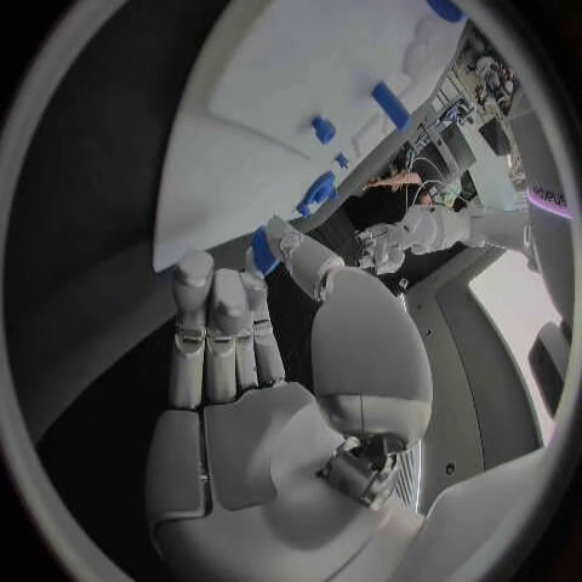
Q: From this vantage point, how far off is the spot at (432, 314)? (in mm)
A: 1977mm
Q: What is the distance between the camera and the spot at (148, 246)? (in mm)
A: 92mm
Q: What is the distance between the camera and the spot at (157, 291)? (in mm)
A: 146mm
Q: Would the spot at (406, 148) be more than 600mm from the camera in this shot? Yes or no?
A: yes
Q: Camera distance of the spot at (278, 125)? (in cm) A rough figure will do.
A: 7cm
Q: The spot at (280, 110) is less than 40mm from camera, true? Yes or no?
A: no
